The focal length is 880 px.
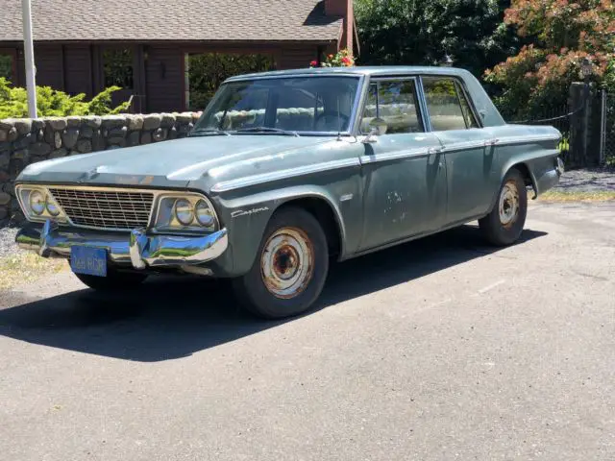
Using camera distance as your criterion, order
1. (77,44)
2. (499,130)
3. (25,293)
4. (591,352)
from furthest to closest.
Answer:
(77,44) > (499,130) > (25,293) > (591,352)

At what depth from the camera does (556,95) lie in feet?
54.7

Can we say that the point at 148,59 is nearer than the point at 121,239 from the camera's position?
No

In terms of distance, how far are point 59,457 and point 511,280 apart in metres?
4.16

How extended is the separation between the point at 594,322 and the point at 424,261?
7.39 ft

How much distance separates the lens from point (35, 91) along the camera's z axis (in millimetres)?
11797

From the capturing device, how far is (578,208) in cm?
1083

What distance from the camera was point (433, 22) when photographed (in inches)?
1139

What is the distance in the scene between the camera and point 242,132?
6805mm

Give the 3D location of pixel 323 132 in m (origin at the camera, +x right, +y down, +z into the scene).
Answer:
(0.12, -0.73, 6.51)

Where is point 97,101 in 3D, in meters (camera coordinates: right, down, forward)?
(-3.53, -2.17, 14.74)

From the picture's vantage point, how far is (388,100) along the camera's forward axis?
22.9 ft

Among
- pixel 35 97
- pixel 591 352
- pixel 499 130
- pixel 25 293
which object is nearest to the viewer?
pixel 591 352

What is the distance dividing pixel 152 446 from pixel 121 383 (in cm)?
89

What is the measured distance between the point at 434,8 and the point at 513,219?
72.6 ft

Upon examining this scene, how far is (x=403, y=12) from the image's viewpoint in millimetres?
28969

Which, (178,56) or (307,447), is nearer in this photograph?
(307,447)

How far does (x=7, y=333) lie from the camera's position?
573 cm

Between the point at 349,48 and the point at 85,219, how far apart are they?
17897mm

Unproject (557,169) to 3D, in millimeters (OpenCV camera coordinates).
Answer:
(2565, -625, 8984)

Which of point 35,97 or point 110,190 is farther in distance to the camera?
point 35,97

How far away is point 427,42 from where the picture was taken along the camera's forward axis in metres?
29.0

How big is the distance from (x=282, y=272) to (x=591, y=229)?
4.57 meters
